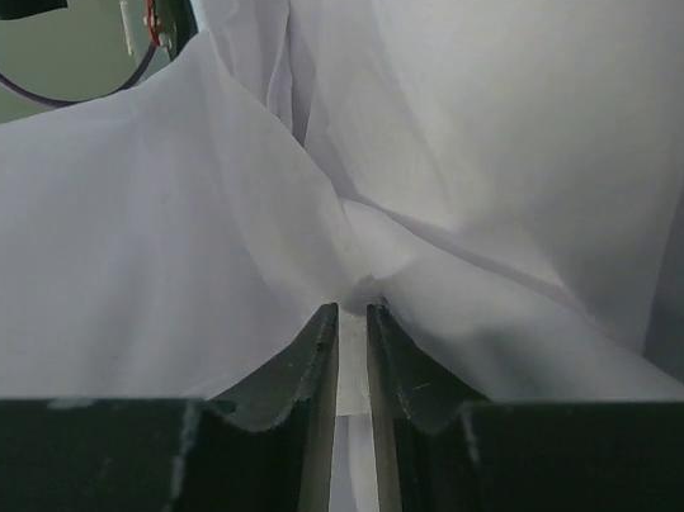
depth order the spot at <471, 304> vs the spot at <71, 423> - farther = spot at <471, 304>
sensor-to-spot at <616, 100> distance (centimeters) = 7.4
the spot at <584, 379> range from camera (centimeters) = 8.1
range to the spot at <348, 257> (centimeters) = 14.8
estimated depth of the spot at <456, 202> (centimeters) = 10.7
estimated 3D distance, the spot at <456, 202> to the spot at <471, 304> (centimeters) = 2.3
the spot at <254, 90> depth estimate (centimeters) = 18.6
real distance the spot at <616, 100> to the spot at <254, 90> (centimeters) = 14.0
